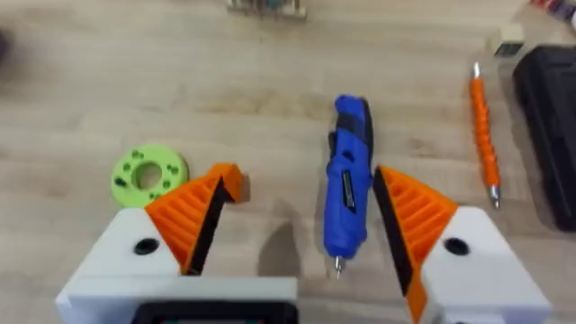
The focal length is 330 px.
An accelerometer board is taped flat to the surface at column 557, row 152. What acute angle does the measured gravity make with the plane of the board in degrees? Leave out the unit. 0
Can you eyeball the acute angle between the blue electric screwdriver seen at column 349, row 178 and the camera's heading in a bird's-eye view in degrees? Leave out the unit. 11
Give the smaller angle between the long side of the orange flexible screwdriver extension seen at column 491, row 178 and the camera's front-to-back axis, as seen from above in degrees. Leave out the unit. 10
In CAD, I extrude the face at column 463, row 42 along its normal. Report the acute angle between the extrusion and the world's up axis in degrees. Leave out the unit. 0
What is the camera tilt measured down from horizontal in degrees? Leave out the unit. 68
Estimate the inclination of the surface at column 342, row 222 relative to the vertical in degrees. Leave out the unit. 83
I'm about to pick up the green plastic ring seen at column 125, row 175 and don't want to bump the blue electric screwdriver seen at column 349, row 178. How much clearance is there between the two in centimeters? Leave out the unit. 17
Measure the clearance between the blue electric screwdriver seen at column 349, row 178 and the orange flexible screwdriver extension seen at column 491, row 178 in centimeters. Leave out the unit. 14
